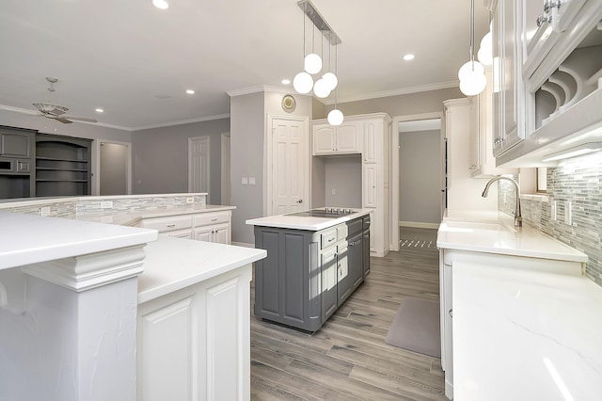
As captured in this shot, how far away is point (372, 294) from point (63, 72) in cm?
542

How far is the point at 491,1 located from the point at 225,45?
2.83 m

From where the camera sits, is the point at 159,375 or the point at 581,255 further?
the point at 581,255

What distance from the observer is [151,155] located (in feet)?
25.9

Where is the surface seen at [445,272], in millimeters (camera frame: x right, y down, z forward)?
(843, 420, 1687)

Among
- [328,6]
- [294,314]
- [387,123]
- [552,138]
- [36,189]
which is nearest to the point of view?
[552,138]

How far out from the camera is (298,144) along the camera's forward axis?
207 inches

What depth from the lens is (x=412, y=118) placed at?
5074 mm

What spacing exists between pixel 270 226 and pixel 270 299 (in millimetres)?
637

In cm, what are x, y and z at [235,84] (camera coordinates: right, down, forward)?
(-110, -196, 486)

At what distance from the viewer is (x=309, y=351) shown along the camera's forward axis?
2.11m

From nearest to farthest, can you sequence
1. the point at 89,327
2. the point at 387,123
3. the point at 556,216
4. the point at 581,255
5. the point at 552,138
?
the point at 89,327, the point at 552,138, the point at 581,255, the point at 556,216, the point at 387,123

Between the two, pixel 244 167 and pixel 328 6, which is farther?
pixel 244 167

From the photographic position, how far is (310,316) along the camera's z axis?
2303mm

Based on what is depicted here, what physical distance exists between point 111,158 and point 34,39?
6.31 m

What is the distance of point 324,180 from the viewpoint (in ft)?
19.7

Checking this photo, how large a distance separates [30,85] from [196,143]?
3.10 m

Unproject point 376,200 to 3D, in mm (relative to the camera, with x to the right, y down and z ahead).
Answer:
(1302, 8, 4965)

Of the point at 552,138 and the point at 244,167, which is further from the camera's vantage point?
the point at 244,167

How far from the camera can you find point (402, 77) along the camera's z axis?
15.1 ft

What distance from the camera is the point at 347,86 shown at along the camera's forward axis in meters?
4.97

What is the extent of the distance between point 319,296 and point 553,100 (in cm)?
189

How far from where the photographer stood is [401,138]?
8461 mm
